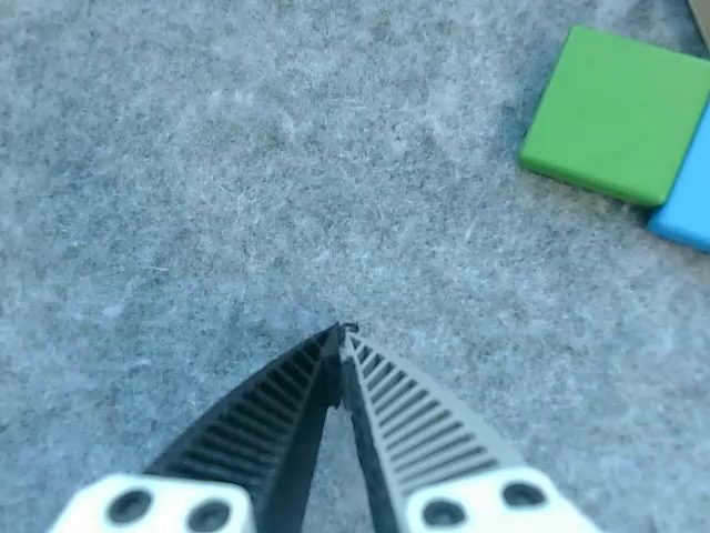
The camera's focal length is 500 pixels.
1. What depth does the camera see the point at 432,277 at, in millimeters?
About 131mm.
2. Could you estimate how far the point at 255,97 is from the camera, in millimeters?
About 142mm from the camera.
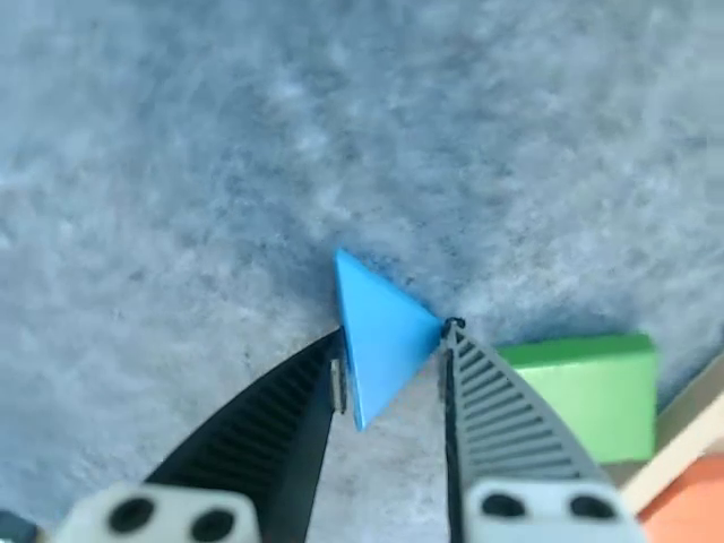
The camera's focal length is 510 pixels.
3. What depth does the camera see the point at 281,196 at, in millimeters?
About 107mm.
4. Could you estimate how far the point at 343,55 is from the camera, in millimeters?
About 94mm from the camera.
